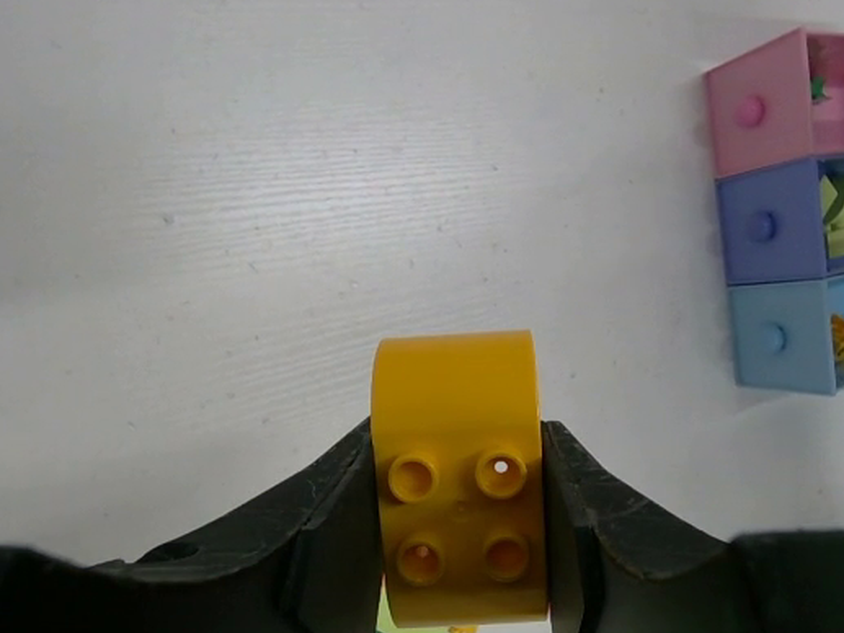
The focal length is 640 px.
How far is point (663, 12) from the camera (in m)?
0.42
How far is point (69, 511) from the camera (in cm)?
27.4
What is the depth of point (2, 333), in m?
0.26
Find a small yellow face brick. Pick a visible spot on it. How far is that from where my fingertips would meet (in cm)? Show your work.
Where the fingertips would meet: at (462, 432), depth ~ 14.9 cm
Small yellow face brick: at (456, 420), depth ~ 12.0 cm
Ahead = object depth - fingertip depth = 12.0 - 14.9 = -2.9 cm
Right of the fingertips ~ 0.0 cm
Down from the fingertips ~ -0.6 cm
Distance = sqrt(ahead**2 + right**2 + down**2) = sqrt((-2.9)**2 + 0.0**2 + (-0.6)**2) = 3.0 cm
